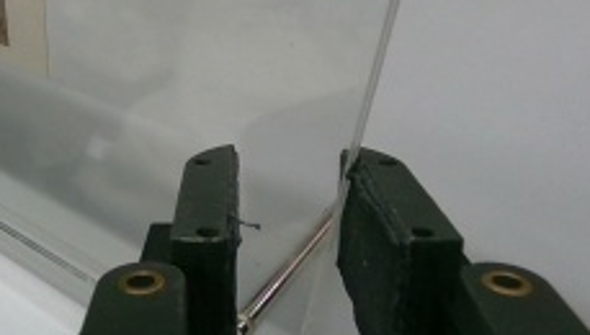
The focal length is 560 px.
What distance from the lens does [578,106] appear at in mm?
199

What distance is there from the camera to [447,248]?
7.8cm

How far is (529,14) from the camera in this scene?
0.756 ft

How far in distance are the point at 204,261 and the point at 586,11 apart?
21.1cm

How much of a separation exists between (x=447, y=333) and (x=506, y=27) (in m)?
0.178

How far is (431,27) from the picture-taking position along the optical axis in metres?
0.227

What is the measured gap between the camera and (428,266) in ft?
0.255

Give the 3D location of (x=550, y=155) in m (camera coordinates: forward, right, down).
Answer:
(0.186, 0.080, -0.004)

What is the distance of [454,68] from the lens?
21.2 centimetres

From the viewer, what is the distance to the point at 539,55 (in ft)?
0.705

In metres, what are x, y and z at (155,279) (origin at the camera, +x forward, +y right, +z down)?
(0.072, -0.018, 0.015)

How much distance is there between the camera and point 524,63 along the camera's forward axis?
0.212 meters

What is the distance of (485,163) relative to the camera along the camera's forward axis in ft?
0.604

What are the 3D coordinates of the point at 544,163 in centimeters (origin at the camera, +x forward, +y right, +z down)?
(18.4, 7.8, -0.1)
